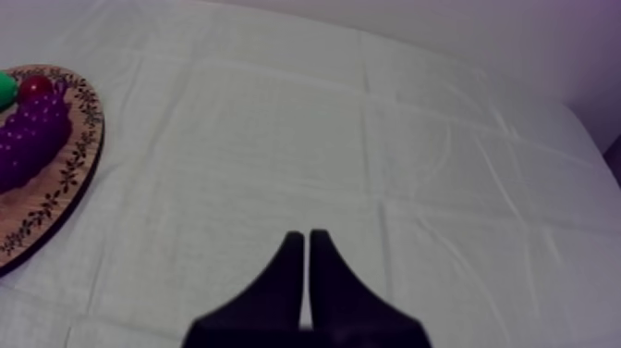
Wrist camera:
Find the depth of point (228,112).
394mm
Figure out whether point (119,38) or point (608,35) is nearer the camera.
point (119,38)
Looking at this photo, what's the depth of point (462,120)?
496mm
What is the distance between the camera and point (464,145)?
455mm
What is the depth value of point (85,132)?
316mm
Camera distance of point (242,33)?
511mm
What's the straight distance from point (462,120) over to point (119,38)?
525mm
